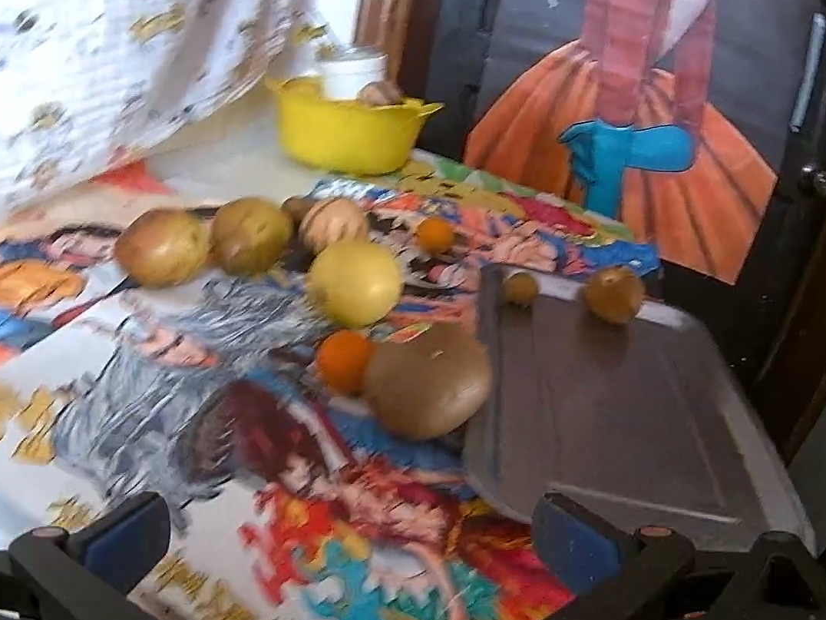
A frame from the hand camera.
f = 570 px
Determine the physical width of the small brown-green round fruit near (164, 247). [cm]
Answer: 5.5cm
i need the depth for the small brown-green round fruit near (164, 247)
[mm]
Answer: 330mm
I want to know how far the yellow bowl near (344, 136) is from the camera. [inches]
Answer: 24.3in
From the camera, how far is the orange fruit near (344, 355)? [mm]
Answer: 288mm
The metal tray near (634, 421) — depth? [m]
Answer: 0.317m
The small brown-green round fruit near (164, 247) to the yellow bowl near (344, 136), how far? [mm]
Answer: 357mm
